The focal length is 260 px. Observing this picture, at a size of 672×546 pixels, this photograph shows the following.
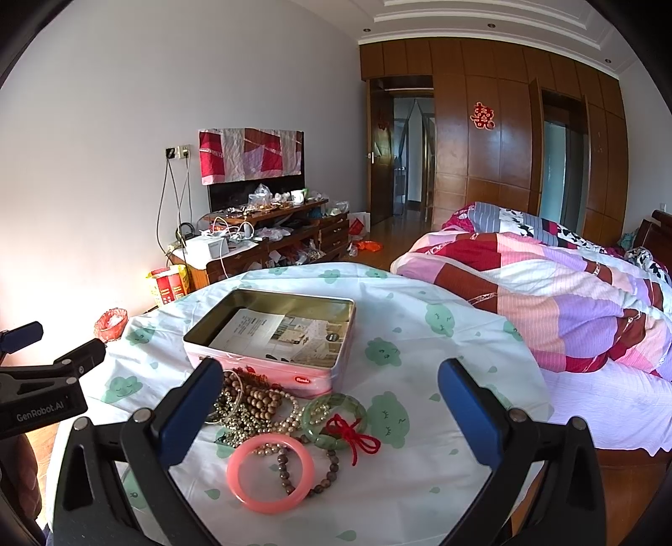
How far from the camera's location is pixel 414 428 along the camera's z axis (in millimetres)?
216

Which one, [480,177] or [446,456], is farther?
[480,177]

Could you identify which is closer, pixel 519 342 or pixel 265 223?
pixel 519 342

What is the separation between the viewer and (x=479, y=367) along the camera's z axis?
0.27 m

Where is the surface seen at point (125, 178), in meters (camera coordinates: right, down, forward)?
(-1.152, -0.614, 1.030)

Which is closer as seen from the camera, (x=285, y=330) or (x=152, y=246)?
(x=285, y=330)

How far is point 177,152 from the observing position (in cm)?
124.4

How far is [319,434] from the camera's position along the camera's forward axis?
19.6 cm

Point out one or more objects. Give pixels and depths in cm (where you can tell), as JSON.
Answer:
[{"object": "pink plastic bangle", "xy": [271, 473]}, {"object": "open pink rectangular tin", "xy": [273, 332], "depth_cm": 37.1}, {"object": "green-cloud-print cloth", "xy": [420, 303], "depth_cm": 40.6}]

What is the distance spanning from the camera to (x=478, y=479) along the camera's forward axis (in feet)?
0.49

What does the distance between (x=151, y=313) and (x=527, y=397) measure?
59.6 cm

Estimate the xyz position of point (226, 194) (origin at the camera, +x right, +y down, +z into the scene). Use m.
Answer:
(-0.667, -0.601, 1.526)

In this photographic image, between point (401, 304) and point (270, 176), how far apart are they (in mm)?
1651

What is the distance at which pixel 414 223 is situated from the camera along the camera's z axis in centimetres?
376.2

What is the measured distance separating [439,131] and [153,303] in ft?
10.84

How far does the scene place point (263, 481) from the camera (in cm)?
17.0

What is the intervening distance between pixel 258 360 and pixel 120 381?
0.674 ft

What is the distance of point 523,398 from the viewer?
0.685ft
